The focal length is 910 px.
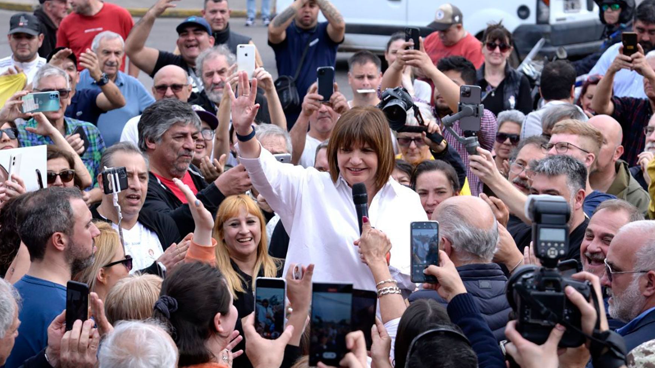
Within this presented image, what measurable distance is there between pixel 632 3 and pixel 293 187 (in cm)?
656

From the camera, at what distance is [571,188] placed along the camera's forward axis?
494cm

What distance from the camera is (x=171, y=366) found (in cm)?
306

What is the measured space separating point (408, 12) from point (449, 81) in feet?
18.6

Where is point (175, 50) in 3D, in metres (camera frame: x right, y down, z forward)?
(-1.54, -1.36, 9.27)

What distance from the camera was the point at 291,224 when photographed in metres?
4.45

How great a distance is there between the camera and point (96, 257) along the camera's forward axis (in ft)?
14.2

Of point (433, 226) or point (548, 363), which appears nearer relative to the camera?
point (548, 363)

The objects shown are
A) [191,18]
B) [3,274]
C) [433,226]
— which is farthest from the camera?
[191,18]

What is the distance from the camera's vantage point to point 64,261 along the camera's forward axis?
4.10 metres

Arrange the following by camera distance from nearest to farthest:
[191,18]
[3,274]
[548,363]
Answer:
1. [548,363]
2. [3,274]
3. [191,18]

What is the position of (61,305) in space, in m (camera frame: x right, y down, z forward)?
(-1.15, 0.53, 3.95)

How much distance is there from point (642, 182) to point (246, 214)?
299 centimetres

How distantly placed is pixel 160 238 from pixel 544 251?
113 inches

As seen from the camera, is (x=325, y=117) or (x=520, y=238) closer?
(x=520, y=238)

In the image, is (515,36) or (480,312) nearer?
(480,312)

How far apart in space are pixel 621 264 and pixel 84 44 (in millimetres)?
7191

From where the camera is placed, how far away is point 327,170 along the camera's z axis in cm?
574

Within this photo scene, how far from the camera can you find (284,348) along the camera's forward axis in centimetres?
332

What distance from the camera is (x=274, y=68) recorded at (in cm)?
1443

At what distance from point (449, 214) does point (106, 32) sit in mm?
5035

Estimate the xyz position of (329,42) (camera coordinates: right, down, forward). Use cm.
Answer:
(2, -137, 876)

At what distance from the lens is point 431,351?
283 cm
